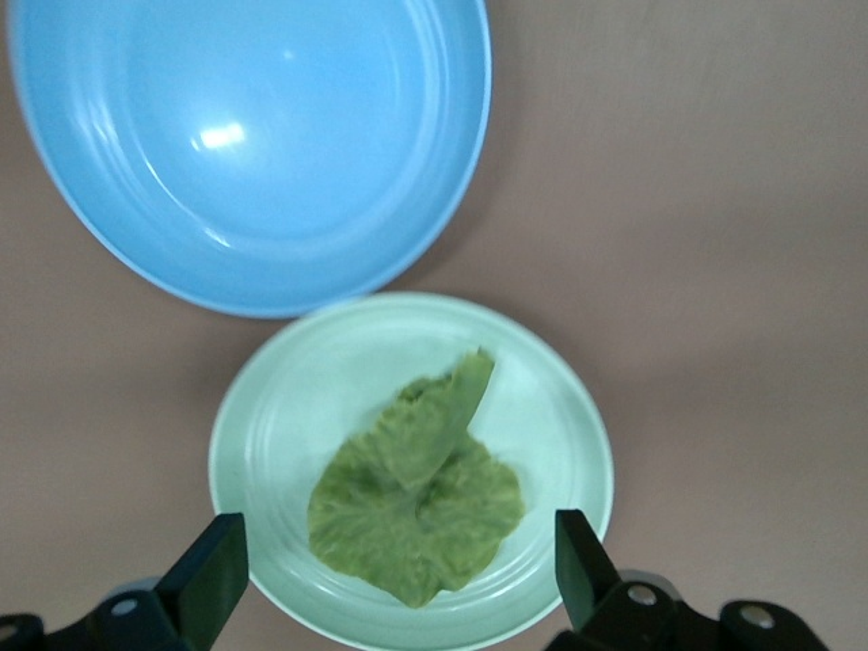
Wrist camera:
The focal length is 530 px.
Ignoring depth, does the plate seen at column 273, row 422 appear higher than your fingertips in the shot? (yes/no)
yes
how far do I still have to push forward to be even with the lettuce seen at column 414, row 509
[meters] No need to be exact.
0.10 m
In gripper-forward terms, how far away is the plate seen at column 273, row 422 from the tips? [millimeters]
112 mm
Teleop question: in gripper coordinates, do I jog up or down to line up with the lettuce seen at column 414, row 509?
down
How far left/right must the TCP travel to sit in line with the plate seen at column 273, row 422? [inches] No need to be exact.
left: 3 in
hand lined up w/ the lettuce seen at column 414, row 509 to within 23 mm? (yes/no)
no
